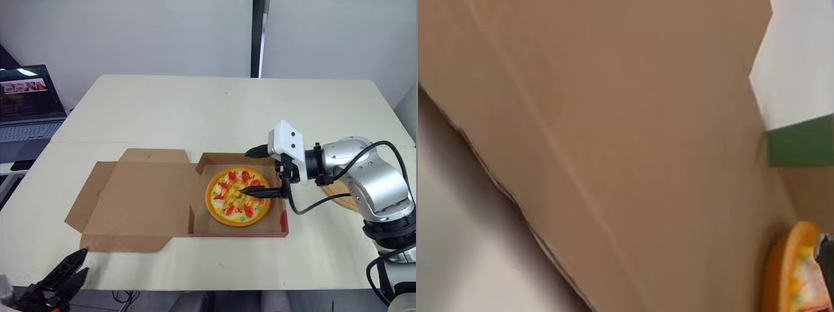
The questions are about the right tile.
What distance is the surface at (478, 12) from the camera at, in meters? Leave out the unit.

0.136

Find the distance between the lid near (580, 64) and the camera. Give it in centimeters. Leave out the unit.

18.1

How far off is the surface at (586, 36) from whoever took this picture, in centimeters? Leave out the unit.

18.7

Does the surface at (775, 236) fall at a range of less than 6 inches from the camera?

no

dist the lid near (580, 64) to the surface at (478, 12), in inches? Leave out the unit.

2.0

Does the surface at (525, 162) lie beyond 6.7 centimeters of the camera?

yes

